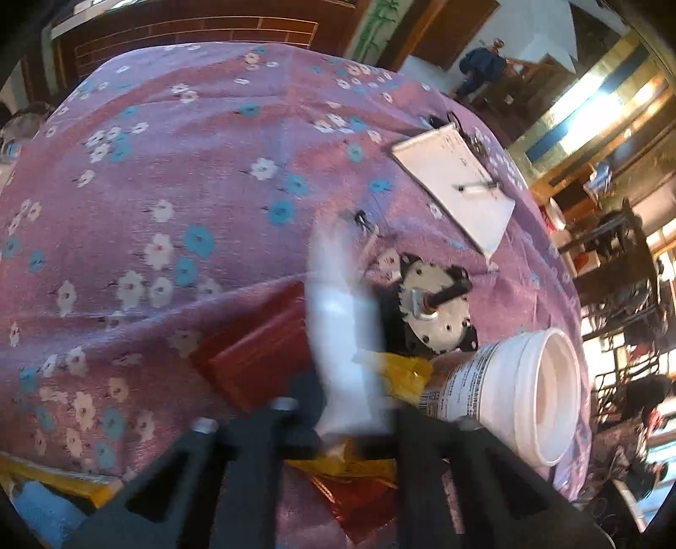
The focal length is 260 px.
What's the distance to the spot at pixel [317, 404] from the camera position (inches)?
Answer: About 3.3 in.
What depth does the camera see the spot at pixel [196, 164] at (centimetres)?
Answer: About 18.1 cm.
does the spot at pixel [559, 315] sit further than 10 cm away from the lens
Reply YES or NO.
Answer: YES.
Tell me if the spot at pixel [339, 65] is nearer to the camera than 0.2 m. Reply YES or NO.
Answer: NO.
